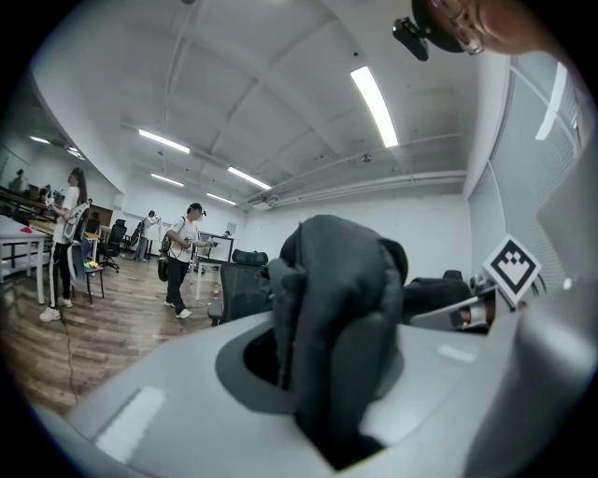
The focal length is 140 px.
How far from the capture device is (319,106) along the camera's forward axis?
6.629ft

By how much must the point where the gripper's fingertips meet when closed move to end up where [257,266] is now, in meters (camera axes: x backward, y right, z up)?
(-1.216, -0.437, -0.229)

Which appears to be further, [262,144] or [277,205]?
[277,205]

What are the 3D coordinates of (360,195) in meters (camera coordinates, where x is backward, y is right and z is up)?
(-3.314, 1.474, 1.060)

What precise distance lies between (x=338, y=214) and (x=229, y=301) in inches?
126.73

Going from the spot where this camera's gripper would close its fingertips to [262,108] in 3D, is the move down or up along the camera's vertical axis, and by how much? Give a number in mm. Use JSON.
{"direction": "up", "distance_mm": 2593}

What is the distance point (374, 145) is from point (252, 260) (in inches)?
135.20

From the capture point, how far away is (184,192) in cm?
468.5

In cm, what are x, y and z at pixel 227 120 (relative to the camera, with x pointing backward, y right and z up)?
(-233.0, -160.3, 254.3)

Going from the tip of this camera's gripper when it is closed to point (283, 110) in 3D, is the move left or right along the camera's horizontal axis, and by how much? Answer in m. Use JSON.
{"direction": "left", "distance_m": 0.357}

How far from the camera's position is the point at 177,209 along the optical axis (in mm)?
4547

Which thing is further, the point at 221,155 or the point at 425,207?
the point at 221,155

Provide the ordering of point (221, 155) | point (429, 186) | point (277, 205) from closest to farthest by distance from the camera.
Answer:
point (429, 186), point (221, 155), point (277, 205)

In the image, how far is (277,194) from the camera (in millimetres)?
4961

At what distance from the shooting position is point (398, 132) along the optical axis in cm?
203.3

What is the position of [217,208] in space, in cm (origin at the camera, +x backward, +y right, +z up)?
(-566.8, -374.2, 129.5)

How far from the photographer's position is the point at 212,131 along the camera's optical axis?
101.46 inches

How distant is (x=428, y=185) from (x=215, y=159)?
213.21 inches

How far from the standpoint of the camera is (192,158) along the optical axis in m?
3.40

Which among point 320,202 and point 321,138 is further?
point 320,202

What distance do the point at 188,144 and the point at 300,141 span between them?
10.170 feet

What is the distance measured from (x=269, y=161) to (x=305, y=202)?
65.42 inches

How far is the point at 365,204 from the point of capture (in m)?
3.15

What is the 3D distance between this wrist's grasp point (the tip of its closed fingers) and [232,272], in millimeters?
1241

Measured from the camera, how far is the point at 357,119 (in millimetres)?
2148

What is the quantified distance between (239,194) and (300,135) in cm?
402.4

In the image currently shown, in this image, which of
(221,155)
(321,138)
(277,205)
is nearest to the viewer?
(321,138)
